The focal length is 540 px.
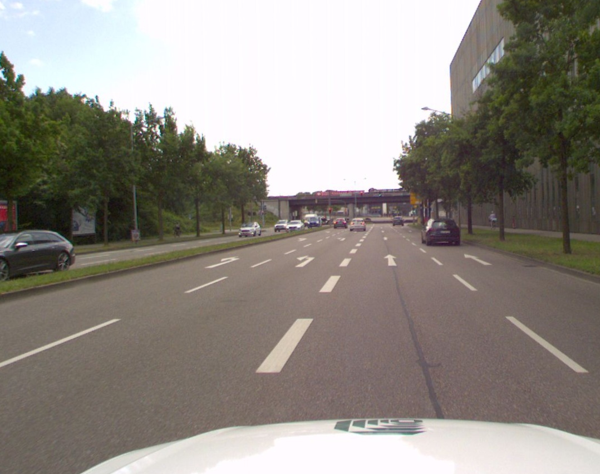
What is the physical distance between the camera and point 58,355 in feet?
21.6

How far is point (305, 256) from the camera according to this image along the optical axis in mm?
21141

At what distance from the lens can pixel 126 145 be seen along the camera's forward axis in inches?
1648

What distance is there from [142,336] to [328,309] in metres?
2.95

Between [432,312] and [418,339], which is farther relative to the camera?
[432,312]

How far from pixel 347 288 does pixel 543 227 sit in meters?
35.0

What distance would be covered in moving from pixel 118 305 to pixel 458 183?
30.3 meters

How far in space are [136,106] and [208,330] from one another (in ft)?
141

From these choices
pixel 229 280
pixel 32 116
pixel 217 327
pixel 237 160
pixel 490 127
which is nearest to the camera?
pixel 217 327

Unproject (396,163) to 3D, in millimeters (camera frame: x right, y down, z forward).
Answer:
(10868, -7977, 57937)

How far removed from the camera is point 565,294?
9.79 metres

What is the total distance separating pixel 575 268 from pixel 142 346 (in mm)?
10969

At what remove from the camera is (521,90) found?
58.7 feet

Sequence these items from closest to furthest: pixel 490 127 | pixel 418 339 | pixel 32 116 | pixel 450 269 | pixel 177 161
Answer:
1. pixel 418 339
2. pixel 450 269
3. pixel 490 127
4. pixel 32 116
5. pixel 177 161

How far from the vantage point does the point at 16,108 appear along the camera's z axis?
29490mm

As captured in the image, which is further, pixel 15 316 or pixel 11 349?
pixel 15 316

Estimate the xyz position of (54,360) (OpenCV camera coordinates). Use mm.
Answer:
(-2580, 1306, 6296)

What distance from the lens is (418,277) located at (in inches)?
527

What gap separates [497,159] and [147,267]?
17739 mm

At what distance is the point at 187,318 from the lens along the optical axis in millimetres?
8548

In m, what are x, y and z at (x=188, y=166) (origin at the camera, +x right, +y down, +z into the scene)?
(-9.50, -6.22, 49.39)

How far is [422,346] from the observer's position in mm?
6305

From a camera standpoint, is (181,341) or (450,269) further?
(450,269)
